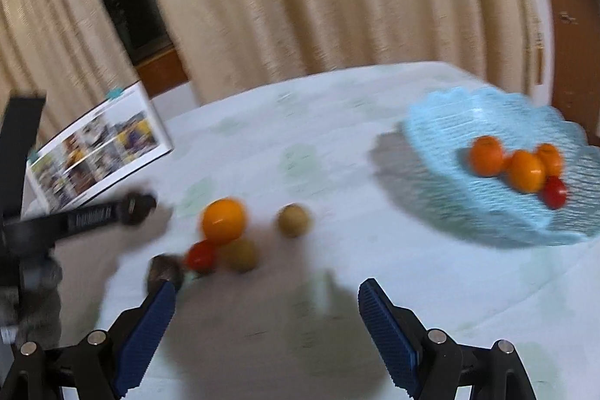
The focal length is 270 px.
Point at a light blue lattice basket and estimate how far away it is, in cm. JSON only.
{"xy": [441, 126], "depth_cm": 21.2}
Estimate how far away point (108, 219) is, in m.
0.154
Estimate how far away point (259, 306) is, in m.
0.175
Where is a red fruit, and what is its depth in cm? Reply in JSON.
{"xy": [201, 259], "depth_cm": 20.1}
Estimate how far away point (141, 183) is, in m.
0.386
